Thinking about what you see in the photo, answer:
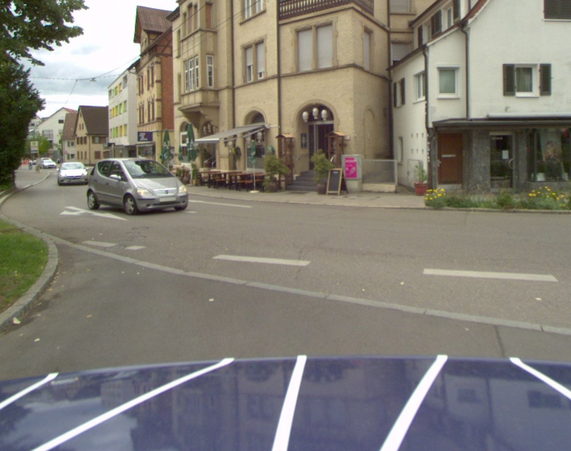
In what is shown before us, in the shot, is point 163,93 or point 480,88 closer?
point 480,88

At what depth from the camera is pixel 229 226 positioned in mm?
9938

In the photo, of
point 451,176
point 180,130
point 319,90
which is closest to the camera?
point 451,176

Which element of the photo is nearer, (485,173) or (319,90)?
(485,173)

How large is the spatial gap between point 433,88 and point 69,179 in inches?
878

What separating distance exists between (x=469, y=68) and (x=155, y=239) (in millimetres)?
11874

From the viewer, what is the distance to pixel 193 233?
9.28m

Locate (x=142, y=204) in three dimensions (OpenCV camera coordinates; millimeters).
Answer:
(-3757, -593, 11179)

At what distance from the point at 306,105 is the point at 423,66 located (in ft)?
18.0

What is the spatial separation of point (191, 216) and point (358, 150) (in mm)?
8264

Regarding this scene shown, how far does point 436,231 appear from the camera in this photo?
862 centimetres

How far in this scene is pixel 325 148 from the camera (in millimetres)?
19755

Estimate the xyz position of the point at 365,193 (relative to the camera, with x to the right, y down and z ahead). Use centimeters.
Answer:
(328, -133, 1673)

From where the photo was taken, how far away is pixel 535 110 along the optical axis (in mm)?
13971

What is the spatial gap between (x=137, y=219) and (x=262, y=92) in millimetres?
10684

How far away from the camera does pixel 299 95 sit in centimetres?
1815

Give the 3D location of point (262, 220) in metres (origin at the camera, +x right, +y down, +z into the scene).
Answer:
(-0.58, -0.15, 10.89)

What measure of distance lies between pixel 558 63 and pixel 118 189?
50.1 ft

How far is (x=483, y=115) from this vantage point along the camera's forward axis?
45.9ft

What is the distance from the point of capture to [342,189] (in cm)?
1630

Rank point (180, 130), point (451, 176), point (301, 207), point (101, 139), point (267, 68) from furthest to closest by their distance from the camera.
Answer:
point (101, 139) > point (180, 130) > point (267, 68) > point (451, 176) > point (301, 207)

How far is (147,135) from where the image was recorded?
36.6 meters
